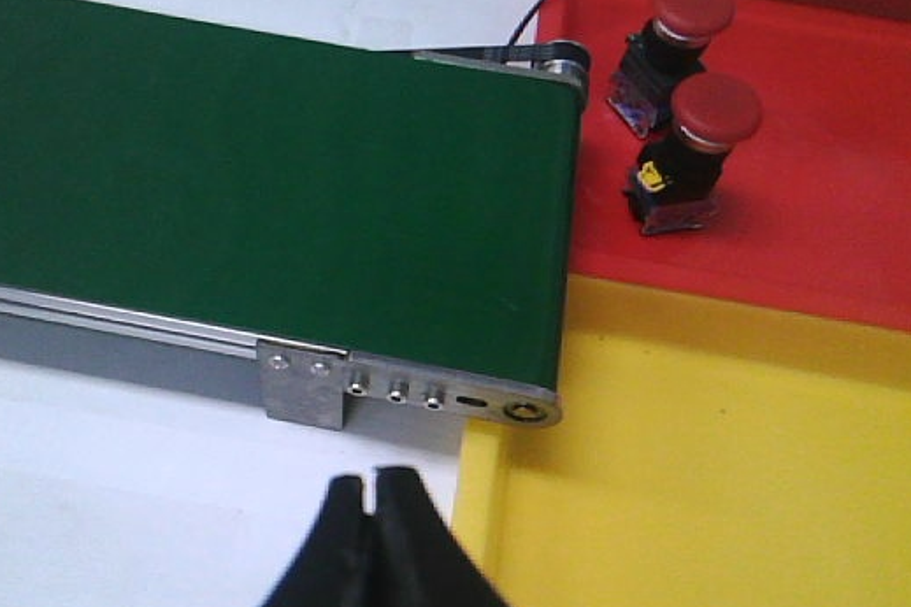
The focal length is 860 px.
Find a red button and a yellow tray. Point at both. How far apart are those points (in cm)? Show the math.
Red button: at (717, 106), depth ≈ 37.2 cm
Yellow tray: at (713, 539), depth ≈ 35.6 cm
Difference in the image plane ≈ 18.1 cm
Depth difference = 37.2 − 35.6 = 1.6 cm
Straight-line distance = √(difference in the image plane² + depth difference²) = √(18.1² + 1.6²) = 18.2 cm
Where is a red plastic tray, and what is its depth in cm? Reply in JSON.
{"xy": [822, 228], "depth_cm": 43.7}
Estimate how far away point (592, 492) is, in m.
0.36
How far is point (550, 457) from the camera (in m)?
0.37
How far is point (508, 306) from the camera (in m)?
0.33
